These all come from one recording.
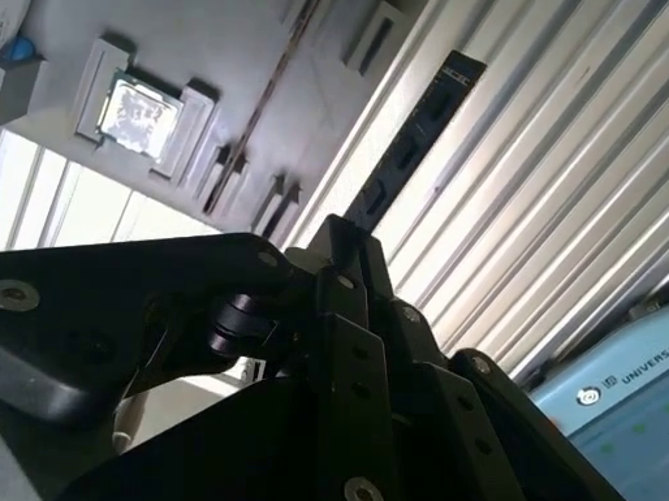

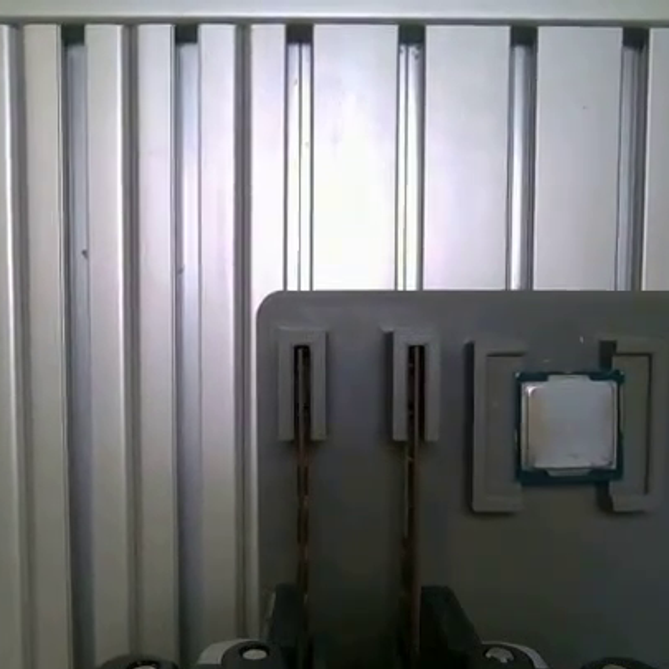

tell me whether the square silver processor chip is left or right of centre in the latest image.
Right
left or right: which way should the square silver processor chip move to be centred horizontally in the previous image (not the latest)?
Right
